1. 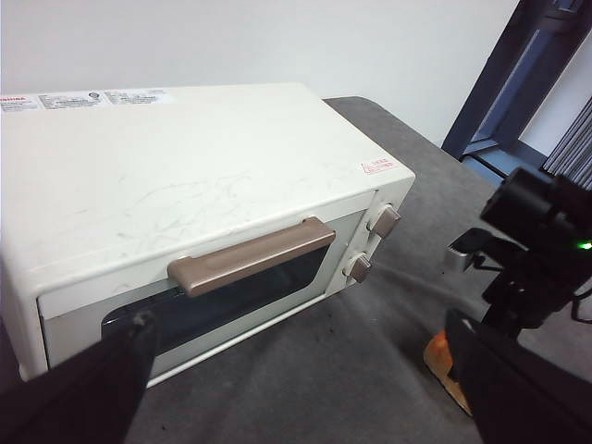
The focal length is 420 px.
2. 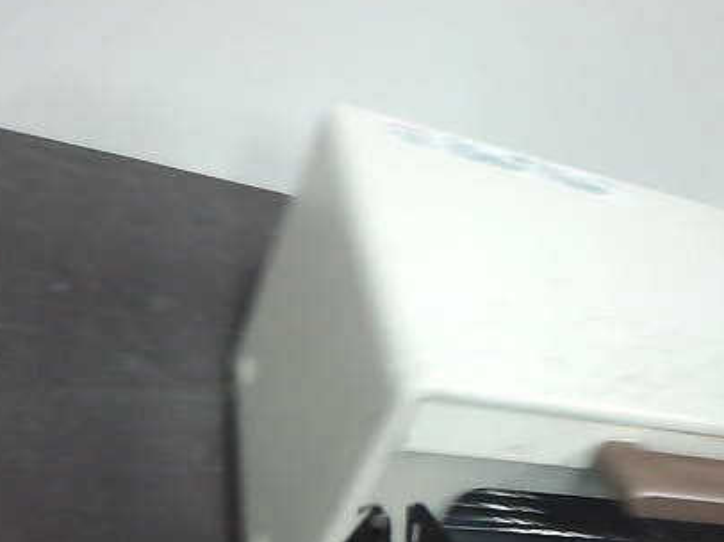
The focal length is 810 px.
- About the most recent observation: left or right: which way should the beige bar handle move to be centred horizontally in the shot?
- Left
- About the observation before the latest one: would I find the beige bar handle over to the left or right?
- Left
